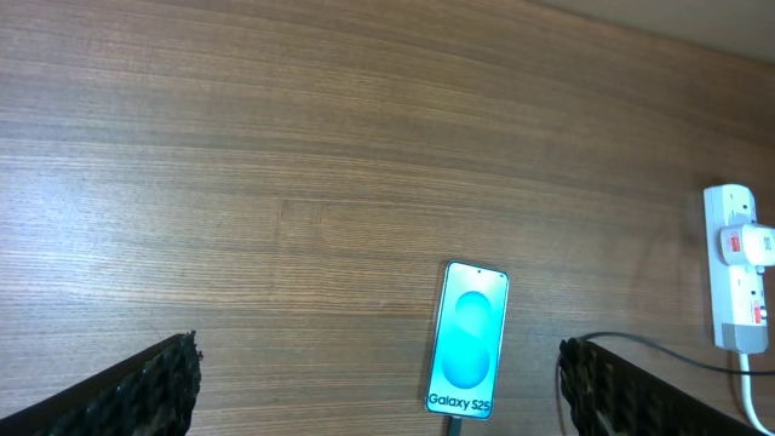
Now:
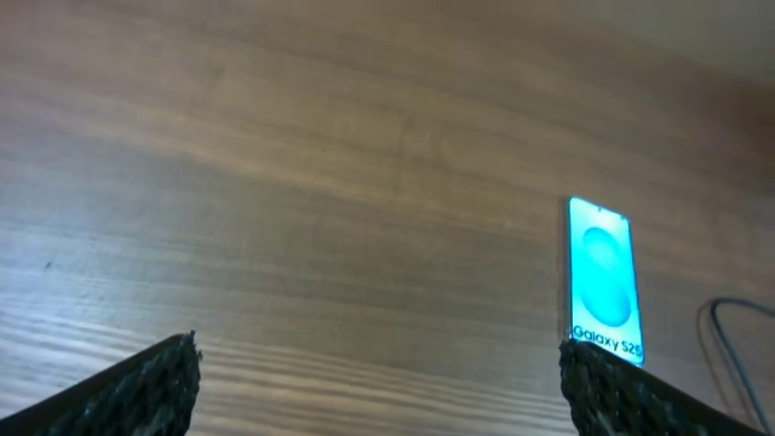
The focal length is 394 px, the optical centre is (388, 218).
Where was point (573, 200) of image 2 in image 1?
[452, 265]
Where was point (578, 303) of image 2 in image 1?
[437, 372]
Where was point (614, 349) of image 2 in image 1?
[464, 409]
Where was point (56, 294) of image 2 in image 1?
out of view
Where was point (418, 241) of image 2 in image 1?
[290, 337]
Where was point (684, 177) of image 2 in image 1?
[591, 204]
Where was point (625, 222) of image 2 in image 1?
[504, 280]
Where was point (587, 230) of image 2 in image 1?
[462, 295]
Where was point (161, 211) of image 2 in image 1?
[50, 355]
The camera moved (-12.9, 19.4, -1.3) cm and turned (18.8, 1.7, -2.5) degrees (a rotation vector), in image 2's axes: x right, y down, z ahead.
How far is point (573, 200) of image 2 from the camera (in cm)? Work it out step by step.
Same point in image 1: (452, 265)
Lens distortion: small
With the camera's turn undone = (452, 265) rotated by (-18.8, -1.7, 2.5) degrees = (441, 409)
Disparity in y = 409 − 200 = 209 px
Pixels from centre = 409 − 218 = 191 px
Depth = (focal length × move down − pixels from centre × move ahead) ÷ disparity = (394 × 19.4 − 191 × (-1.3)) ÷ 209 = (7643.6 − (-248.3)) ÷ 209 = 7891.9 ÷ 209 = 37.8 cm
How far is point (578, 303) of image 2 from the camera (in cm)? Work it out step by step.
Same point in image 1: (437, 372)
Lens distortion: small
With the camera's turn undone = (437, 372) rotated by (-18.8, -1.7, 2.5) degrees = (423, 552)
Disparity in y = 552 − 303 = 249 px
Pixels from centre = 552 − 218 = 334 px
Depth = (focal length × move down − pixels from centre × move ahead) ÷ disparity = (394 × 19.4 − 334 × (-1.3)) ÷ 249 = (7643.6 − (-434.2)) ÷ 249 = 8077.8 ÷ 249 = 32.4 cm
